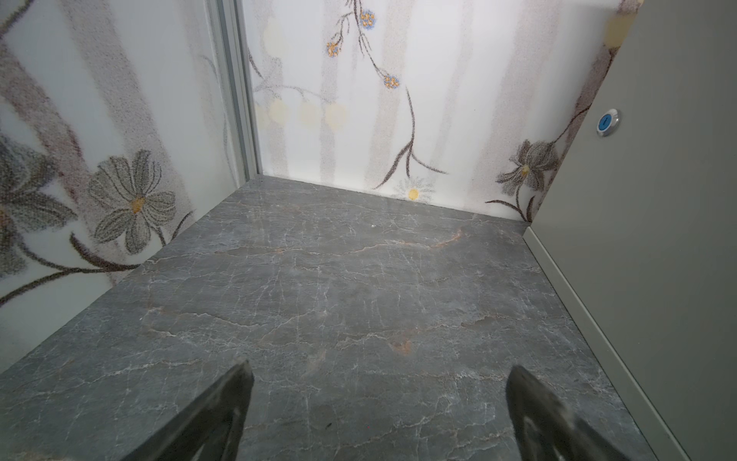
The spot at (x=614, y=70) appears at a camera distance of 28.0 centimetres.
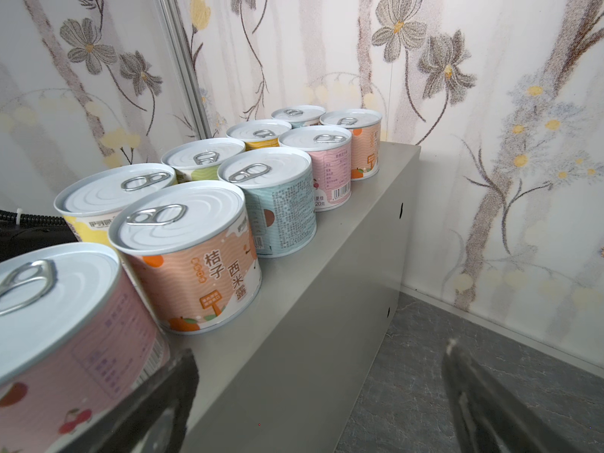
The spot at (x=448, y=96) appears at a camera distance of 41.8 centimetres.
